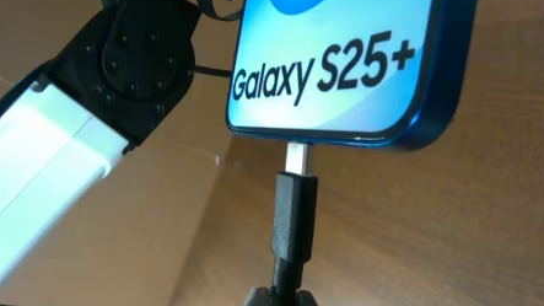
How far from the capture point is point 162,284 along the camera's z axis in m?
0.902

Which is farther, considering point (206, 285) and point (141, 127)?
point (206, 285)

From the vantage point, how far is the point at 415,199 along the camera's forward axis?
16.97 inches

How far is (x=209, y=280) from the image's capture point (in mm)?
786

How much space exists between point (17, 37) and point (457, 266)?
0.761 metres

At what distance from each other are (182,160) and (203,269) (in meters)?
0.237

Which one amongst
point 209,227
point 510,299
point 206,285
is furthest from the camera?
point 209,227

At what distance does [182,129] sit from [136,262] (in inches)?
12.00

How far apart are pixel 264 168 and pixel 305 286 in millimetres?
264

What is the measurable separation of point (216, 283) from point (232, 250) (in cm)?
7.3

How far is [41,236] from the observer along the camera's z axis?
22.1 centimetres

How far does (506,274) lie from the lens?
325 mm

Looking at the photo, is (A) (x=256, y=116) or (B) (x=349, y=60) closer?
(B) (x=349, y=60)

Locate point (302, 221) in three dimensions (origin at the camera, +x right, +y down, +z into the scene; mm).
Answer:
(7, 15, 88)

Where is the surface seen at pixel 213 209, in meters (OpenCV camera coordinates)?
(-0.128, 0.124, 0.880)

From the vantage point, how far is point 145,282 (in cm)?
88.6

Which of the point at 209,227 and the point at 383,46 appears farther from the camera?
the point at 209,227

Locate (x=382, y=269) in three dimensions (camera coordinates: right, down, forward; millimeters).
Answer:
(124, 131, 438)

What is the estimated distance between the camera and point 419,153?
449 mm

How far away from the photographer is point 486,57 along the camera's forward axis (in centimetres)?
41.6

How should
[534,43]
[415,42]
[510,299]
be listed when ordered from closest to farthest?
[415,42], [510,299], [534,43]

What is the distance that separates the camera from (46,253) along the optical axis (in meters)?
0.802

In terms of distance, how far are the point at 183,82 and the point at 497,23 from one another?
36.5 centimetres
